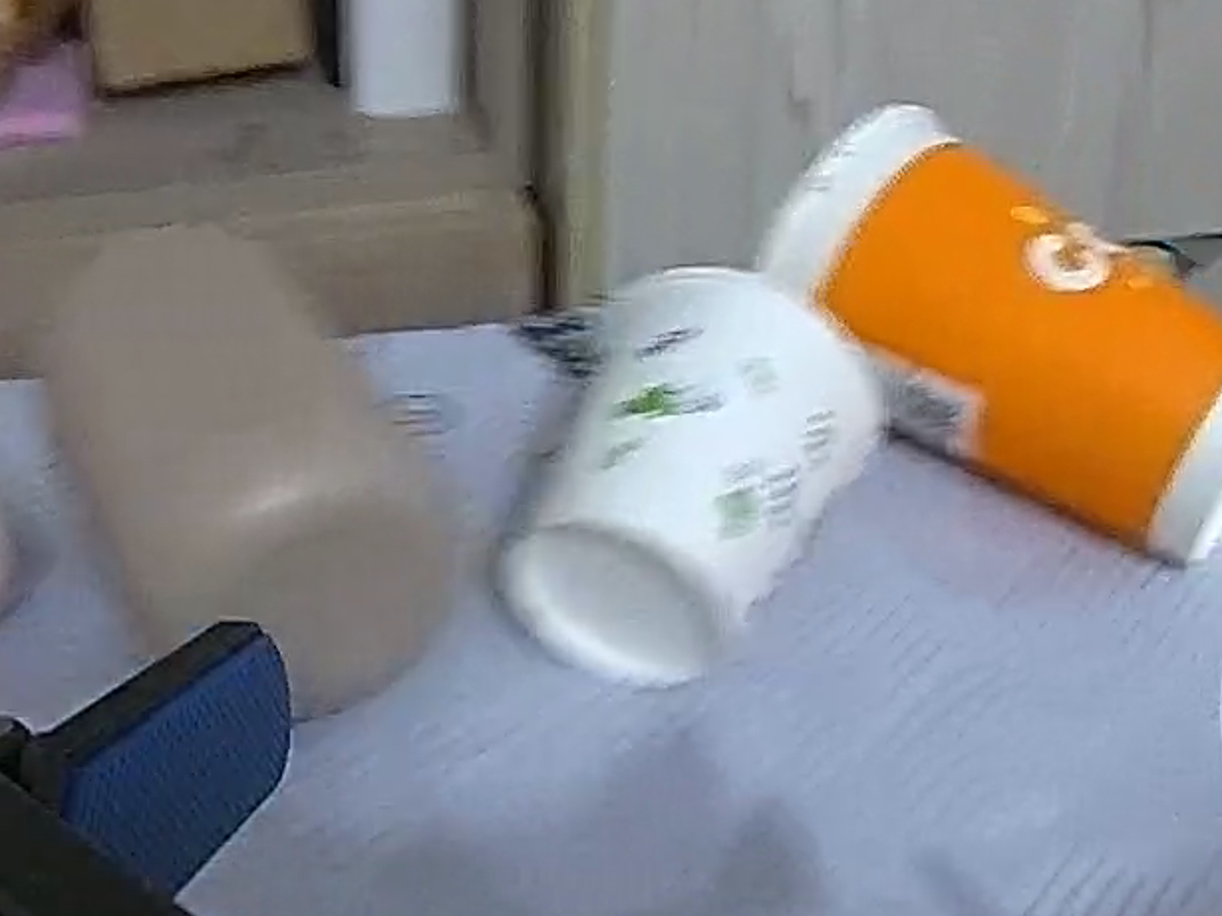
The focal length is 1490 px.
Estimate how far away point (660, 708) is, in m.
0.324
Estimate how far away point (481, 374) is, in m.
0.428
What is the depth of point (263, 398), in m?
0.296
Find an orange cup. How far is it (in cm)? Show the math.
Position in the image: (1042, 350)
Edges: (950, 454), (1095, 233)
Size in pixels = √((1095 - 950)² + (454 - 233)²) = 264 px
Actual size ≈ 7.0 cm
Depth = focal length · actual size / size in pixels = 1490 · 7.0 / 264 = 39.5 cm
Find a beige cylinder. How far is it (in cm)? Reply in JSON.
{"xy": [247, 475], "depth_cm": 27.9}
